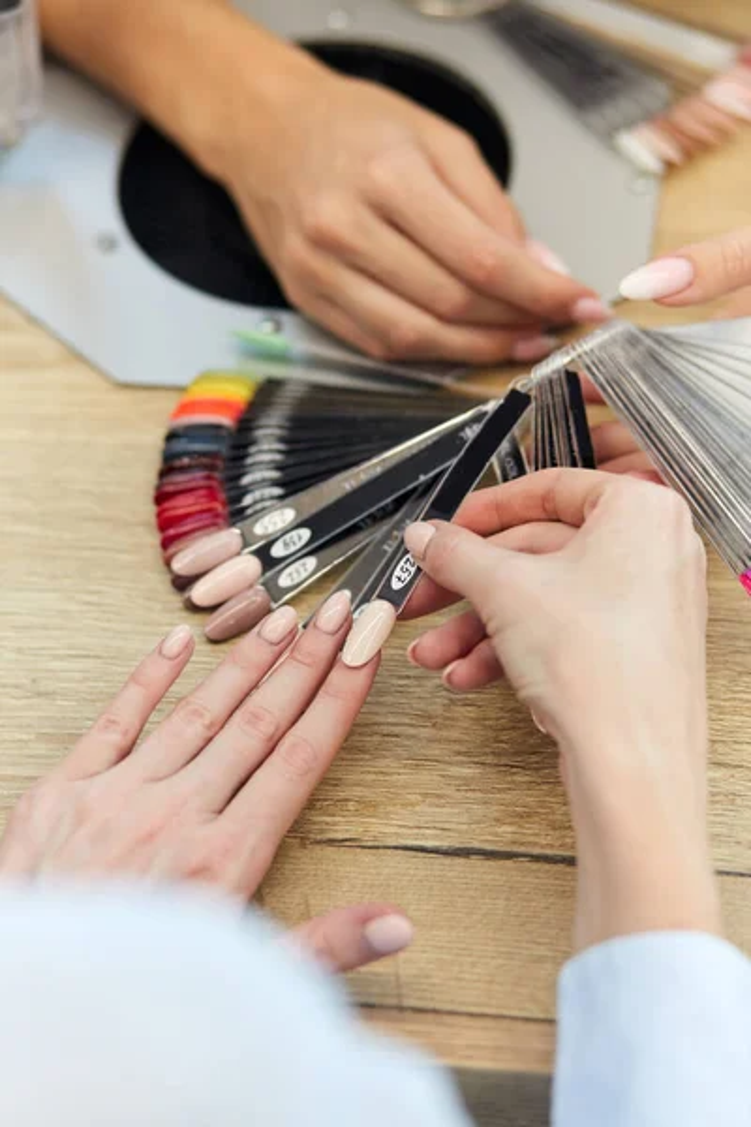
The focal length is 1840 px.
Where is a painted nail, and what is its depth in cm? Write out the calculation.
Location: (226, 581)
Opposite edges: (190, 600), (260, 564)
Span in pixels = √((260 - 190)² + (600 - 564)²) = 79 px
Real span ≈ 2.3 cm
Depth = focal length · real span / span in pixels = 1840 · 2.3 / 79 = 53.6 cm
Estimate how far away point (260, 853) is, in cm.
48.0
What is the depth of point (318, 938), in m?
0.458
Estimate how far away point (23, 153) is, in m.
0.692
